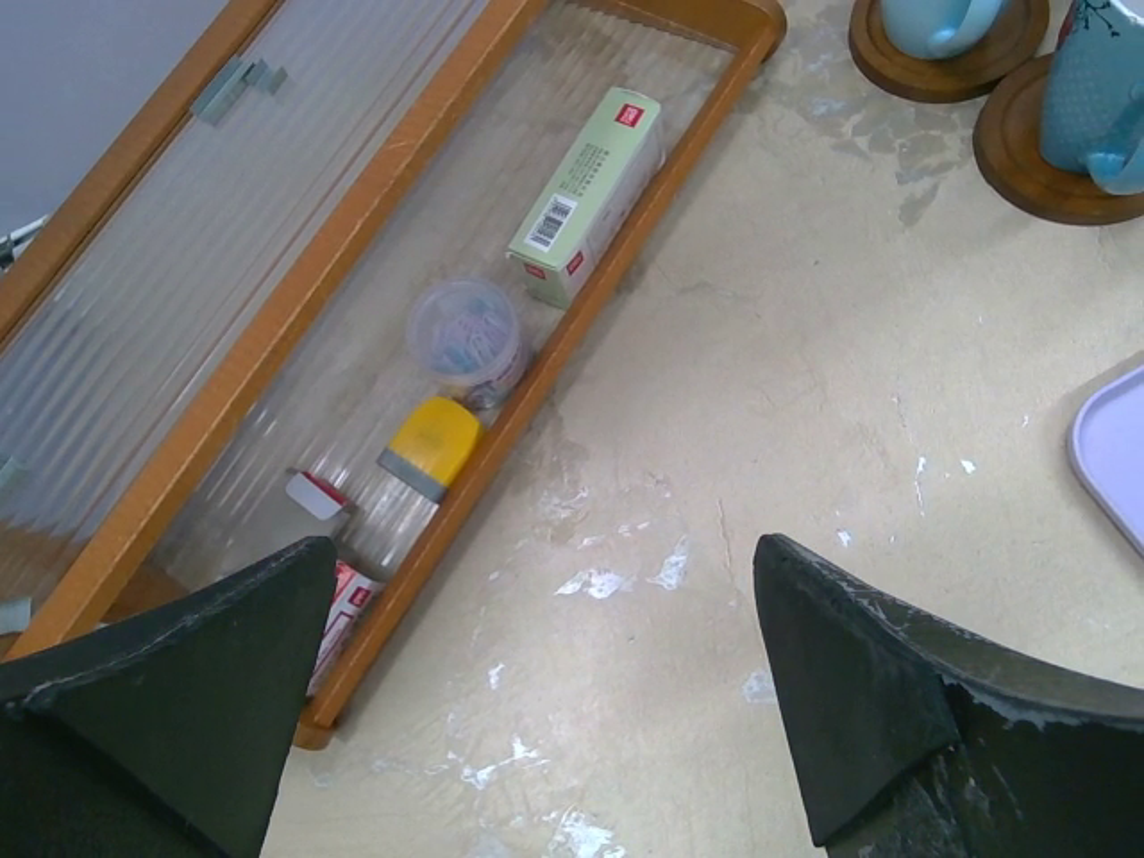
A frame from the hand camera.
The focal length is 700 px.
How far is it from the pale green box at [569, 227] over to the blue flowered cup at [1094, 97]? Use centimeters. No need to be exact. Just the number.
25
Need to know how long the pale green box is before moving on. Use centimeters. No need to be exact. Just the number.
12
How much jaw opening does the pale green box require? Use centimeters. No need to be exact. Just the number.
5
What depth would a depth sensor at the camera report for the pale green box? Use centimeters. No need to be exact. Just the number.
37
